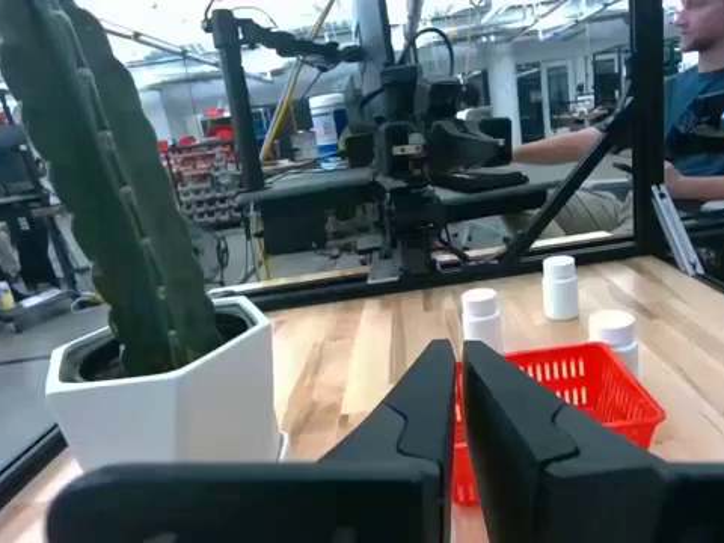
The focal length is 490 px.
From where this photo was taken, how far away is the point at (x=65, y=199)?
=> About 30.5 centimetres from the camera.
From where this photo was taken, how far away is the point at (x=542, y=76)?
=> About 333.0 centimetres from the camera.
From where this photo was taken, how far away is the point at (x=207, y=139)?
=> About 367.0 centimetres from the camera.
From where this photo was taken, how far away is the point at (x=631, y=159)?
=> About 76.6 centimetres from the camera.
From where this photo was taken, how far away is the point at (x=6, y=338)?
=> About 344.1 centimetres from the camera.
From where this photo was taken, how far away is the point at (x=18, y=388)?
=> About 256.3 centimetres from the camera.
